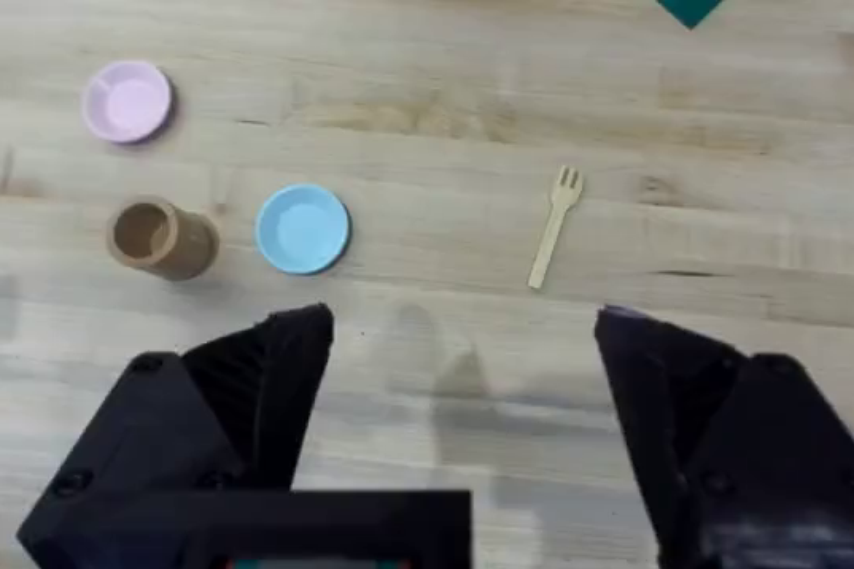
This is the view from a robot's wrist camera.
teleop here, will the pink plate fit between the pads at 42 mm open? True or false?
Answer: False.
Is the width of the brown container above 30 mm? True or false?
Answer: True.
